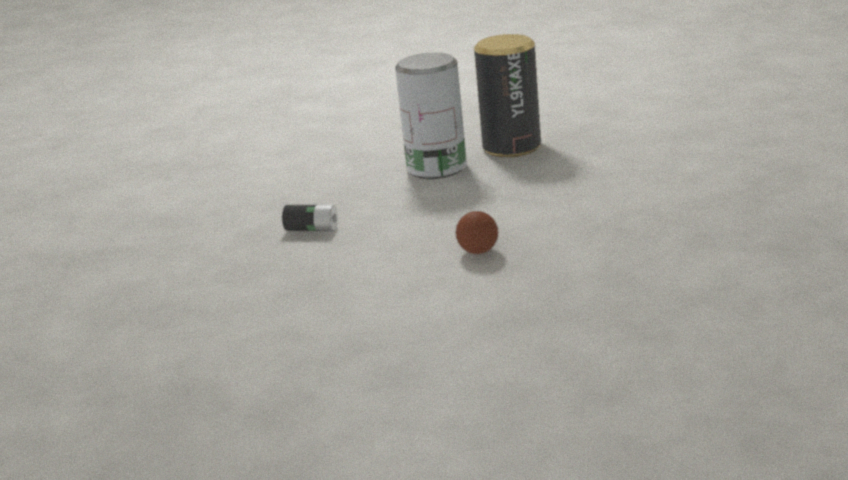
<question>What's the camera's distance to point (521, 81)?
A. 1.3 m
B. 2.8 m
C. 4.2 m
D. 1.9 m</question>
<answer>A. 1.3 m</answer>
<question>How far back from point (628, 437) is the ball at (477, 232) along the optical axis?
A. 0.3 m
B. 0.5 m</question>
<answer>A. 0.3 m</answer>
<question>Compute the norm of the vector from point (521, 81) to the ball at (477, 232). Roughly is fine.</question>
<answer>0.3 m.</answer>
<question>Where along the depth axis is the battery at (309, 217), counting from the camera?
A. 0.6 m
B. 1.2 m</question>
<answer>B. 1.2 m</answer>
